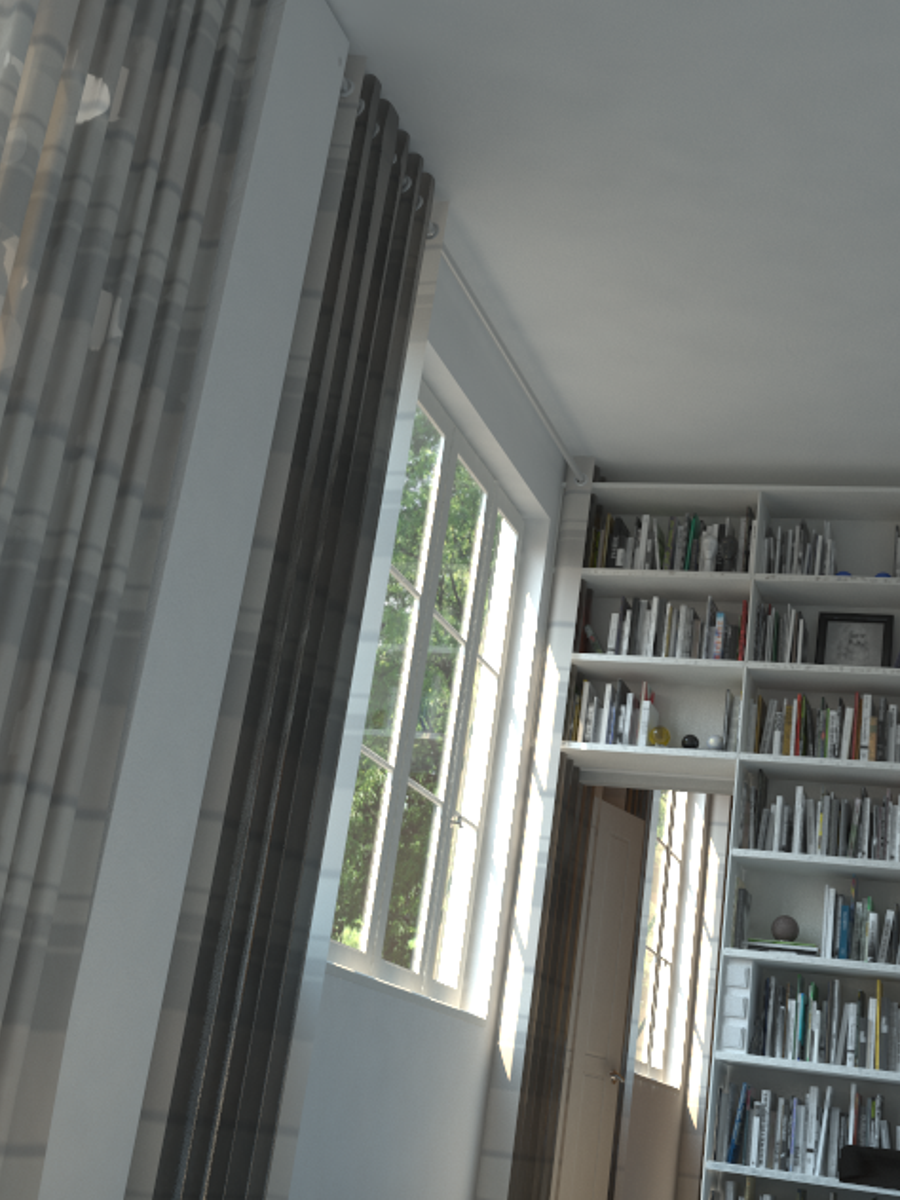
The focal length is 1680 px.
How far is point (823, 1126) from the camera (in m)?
6.061
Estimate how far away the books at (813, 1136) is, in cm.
610.8
